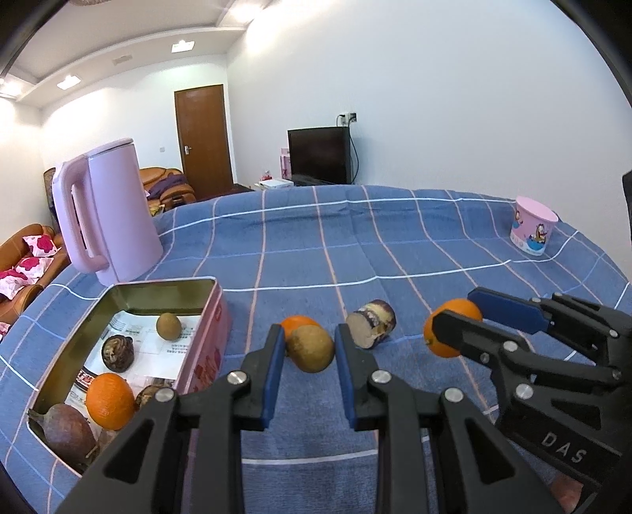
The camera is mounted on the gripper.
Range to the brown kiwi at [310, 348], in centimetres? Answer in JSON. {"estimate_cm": 11.3}
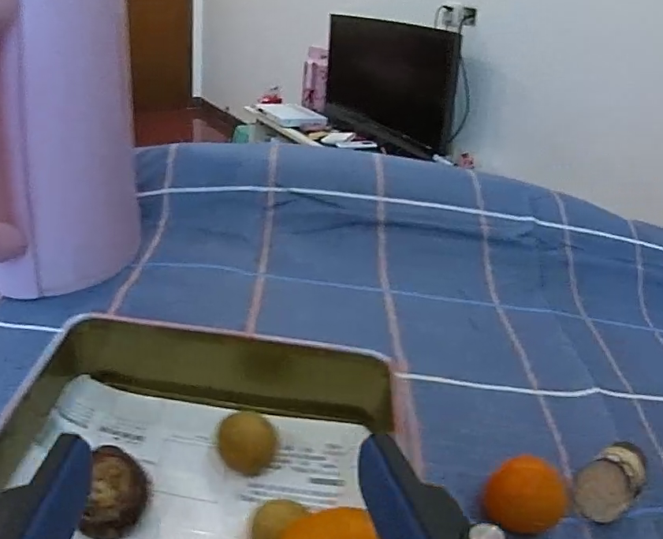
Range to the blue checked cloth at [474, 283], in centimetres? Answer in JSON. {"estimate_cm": 36.9}
